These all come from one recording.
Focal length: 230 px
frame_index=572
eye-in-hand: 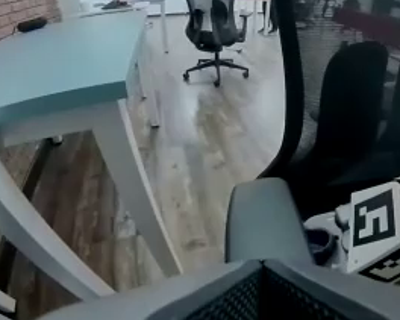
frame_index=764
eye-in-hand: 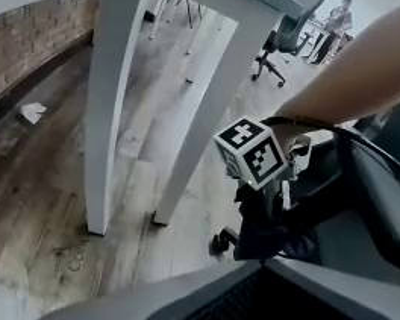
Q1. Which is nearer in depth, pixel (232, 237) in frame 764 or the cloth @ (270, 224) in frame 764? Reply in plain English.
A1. The cloth @ (270, 224) in frame 764 is nearer.

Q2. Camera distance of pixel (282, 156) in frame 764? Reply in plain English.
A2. Around 11.8 inches.

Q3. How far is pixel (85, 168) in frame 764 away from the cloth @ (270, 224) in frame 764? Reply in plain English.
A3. Approximately 15.8 inches.

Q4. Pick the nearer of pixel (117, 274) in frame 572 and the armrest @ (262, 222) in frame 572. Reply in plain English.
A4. The armrest @ (262, 222) in frame 572 is closest.

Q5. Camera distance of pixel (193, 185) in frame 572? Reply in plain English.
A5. Roughly 46.8 inches.

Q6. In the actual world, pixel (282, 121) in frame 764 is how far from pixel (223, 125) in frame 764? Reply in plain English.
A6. 42.7 inches

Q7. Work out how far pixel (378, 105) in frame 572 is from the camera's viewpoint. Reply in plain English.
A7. Somewhere near 13.6 inches.

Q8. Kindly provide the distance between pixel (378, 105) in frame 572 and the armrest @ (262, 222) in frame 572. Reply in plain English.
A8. 13.4 inches or so.

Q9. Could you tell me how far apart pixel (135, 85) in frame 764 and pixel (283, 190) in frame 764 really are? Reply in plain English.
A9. Roughly 47.5 inches in a straight line.

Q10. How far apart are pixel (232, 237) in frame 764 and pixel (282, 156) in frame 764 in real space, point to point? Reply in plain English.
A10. ~20.9 inches

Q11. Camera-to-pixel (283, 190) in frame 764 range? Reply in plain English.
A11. Pixel (283, 190) in frame 764 sits about 14.0 inches away.

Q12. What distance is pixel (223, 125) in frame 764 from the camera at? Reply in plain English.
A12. Roughly 54.3 inches from the viewpoint.

